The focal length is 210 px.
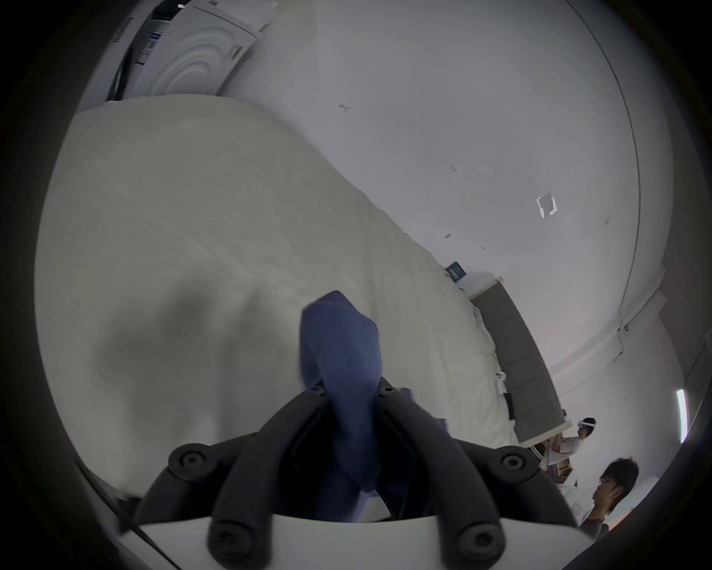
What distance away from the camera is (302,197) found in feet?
1.57

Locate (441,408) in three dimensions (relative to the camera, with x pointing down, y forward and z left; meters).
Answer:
(0.296, 0.424, -0.203)

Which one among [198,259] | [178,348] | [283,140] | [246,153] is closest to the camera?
[178,348]

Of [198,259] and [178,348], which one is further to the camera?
[198,259]

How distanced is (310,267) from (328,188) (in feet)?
1.38

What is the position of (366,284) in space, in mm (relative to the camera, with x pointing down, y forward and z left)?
(-4, 472, -22)

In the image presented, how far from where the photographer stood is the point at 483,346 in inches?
40.56

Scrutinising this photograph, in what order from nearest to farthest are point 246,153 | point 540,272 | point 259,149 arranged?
point 246,153 < point 259,149 < point 540,272

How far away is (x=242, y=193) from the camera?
1.070 ft

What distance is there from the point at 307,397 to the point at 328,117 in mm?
1165

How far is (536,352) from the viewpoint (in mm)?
911

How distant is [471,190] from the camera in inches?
41.85

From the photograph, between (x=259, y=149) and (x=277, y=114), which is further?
(x=277, y=114)

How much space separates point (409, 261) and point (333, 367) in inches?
31.47

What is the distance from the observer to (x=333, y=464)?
0.235 ft

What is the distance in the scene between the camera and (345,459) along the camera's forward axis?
0.07m

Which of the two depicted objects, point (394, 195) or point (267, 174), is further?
point (394, 195)

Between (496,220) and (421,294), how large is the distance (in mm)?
970

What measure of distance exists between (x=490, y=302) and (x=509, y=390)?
2.215 ft

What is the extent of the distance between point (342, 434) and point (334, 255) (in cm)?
38.6

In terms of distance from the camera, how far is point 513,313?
46.28 inches

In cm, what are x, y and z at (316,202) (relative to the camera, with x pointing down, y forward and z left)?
(-21.9, 52.0, 10.4)

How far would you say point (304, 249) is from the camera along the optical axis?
0.37 metres
